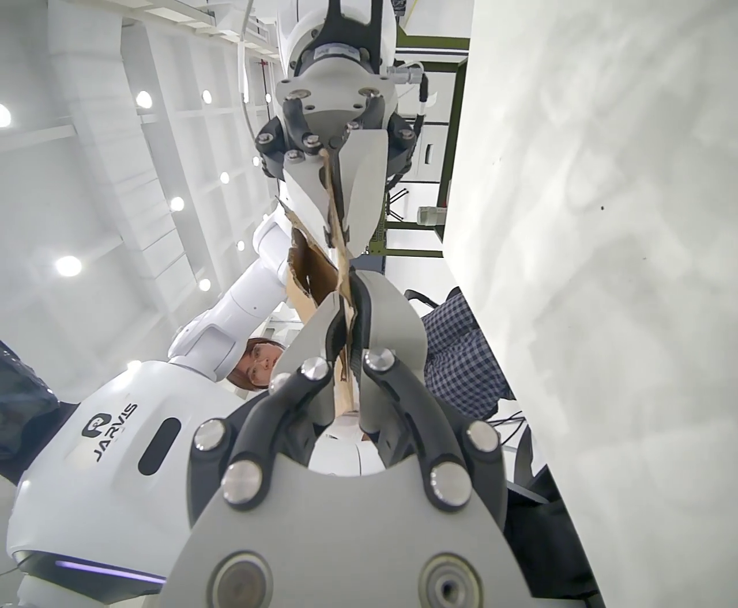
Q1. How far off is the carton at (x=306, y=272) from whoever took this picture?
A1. 6.4in.

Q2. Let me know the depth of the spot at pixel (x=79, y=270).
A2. 123.7in.

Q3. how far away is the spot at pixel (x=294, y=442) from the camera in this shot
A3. 2.9in.

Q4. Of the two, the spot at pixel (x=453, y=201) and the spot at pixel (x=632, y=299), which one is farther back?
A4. The spot at pixel (x=453, y=201).

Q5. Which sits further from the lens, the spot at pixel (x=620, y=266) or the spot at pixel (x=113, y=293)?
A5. The spot at pixel (x=113, y=293).

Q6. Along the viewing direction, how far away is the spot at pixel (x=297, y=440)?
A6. 2.9in.

